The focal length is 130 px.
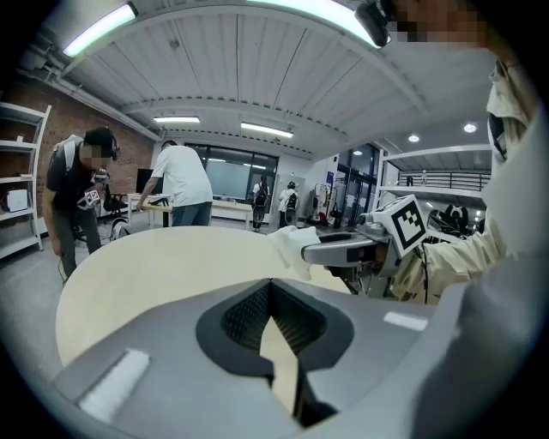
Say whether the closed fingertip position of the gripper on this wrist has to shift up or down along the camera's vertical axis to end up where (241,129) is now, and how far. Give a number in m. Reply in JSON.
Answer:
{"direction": "up", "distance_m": 2.858}

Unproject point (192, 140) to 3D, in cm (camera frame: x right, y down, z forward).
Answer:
(-305.1, -299.0, 404.9)

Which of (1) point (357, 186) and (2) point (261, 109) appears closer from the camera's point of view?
(2) point (261, 109)

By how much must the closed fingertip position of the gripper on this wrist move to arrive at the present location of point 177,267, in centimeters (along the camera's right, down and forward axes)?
(-33.9, 12.1, 26.9)

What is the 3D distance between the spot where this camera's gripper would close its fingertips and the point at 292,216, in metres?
3.820

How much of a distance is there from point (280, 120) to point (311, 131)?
105.3 cm

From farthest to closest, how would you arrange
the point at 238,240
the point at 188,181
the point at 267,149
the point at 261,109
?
the point at 267,149 > the point at 261,109 > the point at 188,181 > the point at 238,240

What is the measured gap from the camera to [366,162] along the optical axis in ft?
18.720

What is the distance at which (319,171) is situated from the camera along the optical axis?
4958 millimetres

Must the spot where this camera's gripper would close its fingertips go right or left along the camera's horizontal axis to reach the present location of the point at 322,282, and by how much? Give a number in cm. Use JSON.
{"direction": "right", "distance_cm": 18.9}

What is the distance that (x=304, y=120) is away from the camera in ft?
8.231

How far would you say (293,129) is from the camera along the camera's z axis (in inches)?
124.13

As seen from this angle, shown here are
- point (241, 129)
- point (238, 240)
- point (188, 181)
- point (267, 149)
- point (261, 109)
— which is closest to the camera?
point (238, 240)

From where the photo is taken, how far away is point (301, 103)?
6.604 feet

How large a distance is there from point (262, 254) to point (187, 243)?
384mm

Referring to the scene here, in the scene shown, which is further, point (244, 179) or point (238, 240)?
point (244, 179)

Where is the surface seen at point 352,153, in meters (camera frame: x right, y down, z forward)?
(4.033, -3.279, 5.490)

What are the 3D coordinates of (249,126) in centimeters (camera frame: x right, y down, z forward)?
(-53.8, -212.5, 260.4)

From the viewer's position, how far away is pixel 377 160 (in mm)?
5848

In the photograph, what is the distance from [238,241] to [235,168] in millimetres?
4562

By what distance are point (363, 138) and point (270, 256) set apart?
130.43 inches

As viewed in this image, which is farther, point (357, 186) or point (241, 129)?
point (357, 186)

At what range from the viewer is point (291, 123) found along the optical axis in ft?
8.191

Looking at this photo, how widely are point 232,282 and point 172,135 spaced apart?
19.369 feet

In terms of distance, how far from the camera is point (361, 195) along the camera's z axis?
19.261 feet

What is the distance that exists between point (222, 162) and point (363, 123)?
456.0 centimetres

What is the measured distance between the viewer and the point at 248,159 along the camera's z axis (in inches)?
184.11
